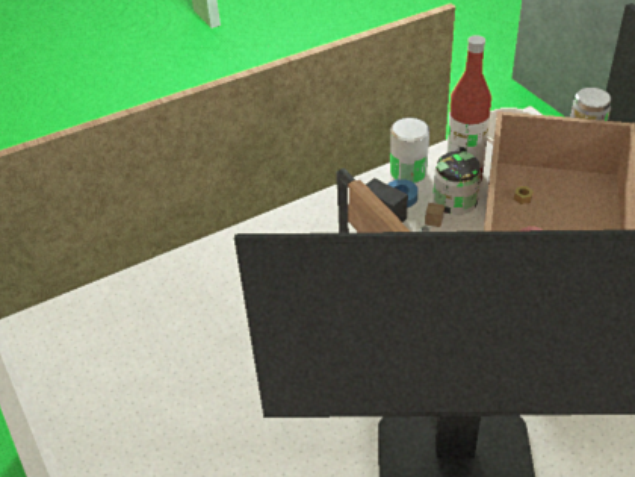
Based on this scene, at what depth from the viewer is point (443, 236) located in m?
0.85

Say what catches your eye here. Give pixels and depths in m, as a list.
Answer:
- monitor [470, 342]: 0.966 m
- can [408, 150]: 1.562 m
- jar [457, 182]: 1.491 m
- bottle [470, 106]: 1.478 m

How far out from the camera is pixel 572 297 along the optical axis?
0.91 meters

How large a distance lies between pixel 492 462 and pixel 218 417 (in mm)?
410

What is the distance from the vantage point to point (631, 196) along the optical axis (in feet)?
4.69

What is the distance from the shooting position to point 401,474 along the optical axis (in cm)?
113.9

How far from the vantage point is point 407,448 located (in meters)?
1.17

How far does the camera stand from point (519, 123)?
62.15 inches

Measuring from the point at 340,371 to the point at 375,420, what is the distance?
0.24 meters

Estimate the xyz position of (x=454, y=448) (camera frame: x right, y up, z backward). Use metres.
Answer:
(0.192, -0.295, -1.138)

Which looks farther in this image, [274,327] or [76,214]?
[76,214]

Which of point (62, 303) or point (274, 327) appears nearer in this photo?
point (274, 327)

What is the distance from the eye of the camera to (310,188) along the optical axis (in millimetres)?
2040

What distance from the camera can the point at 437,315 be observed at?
0.94m

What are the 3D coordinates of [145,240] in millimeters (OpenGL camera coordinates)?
(-384, -4, -1871)

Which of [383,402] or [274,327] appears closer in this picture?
[274,327]

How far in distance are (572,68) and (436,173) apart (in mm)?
1495

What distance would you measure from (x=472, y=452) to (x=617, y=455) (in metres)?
0.21
